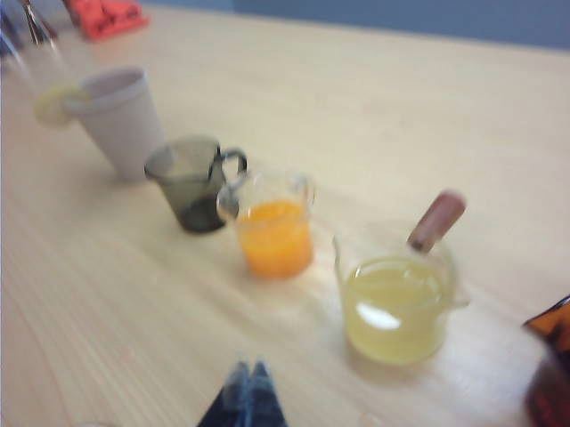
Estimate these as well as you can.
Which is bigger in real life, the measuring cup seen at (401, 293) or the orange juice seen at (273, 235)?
The measuring cup
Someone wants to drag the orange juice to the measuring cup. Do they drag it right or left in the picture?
Right
